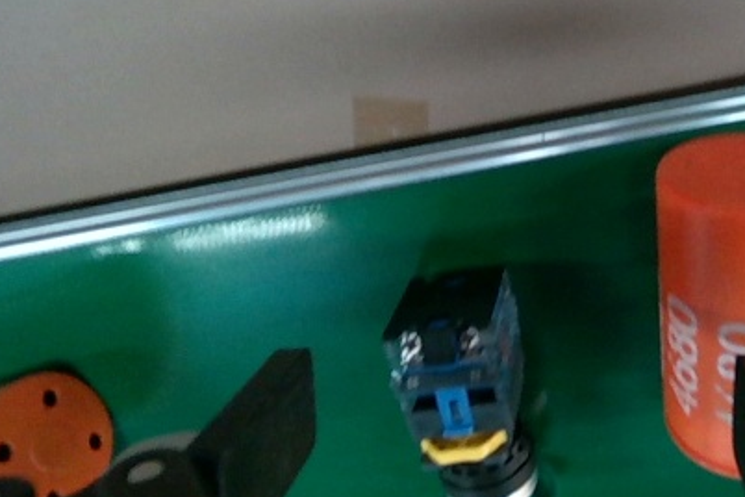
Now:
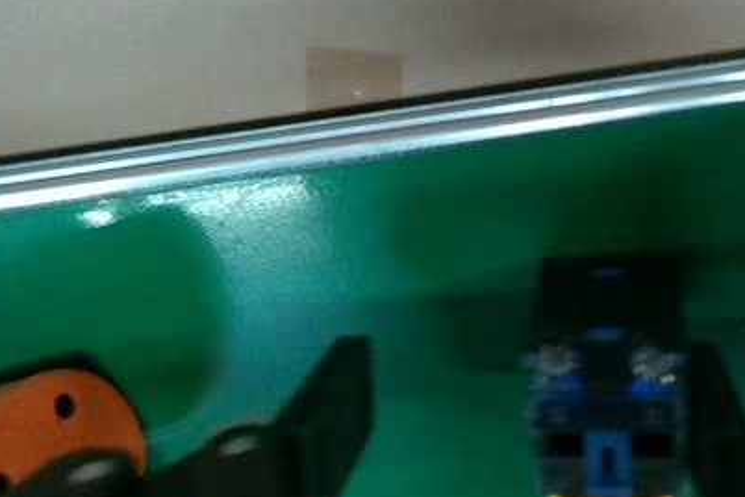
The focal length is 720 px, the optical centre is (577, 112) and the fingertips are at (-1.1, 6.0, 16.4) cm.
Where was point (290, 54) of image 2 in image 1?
[338, 103]
